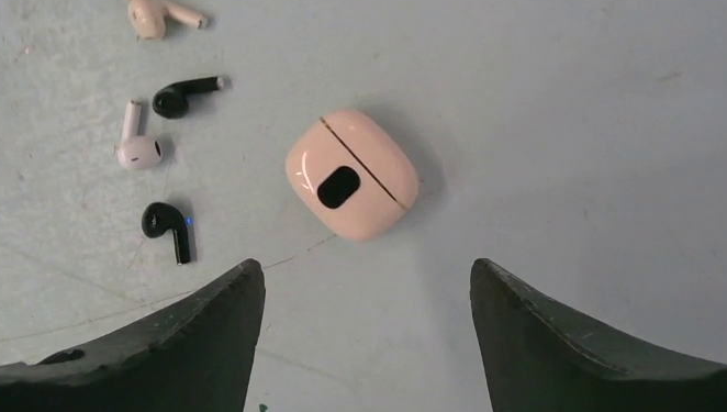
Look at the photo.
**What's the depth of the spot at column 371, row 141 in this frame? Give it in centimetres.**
approximately 19.3 centimetres

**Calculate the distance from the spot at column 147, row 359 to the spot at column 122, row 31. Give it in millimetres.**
approximately 188 millimetres

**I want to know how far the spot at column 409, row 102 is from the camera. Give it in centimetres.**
approximately 21.0 centimetres

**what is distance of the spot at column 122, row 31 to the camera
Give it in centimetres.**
approximately 21.4 centimetres

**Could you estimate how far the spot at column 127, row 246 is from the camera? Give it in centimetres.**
approximately 22.4 centimetres

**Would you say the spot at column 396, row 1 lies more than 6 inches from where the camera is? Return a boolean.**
true

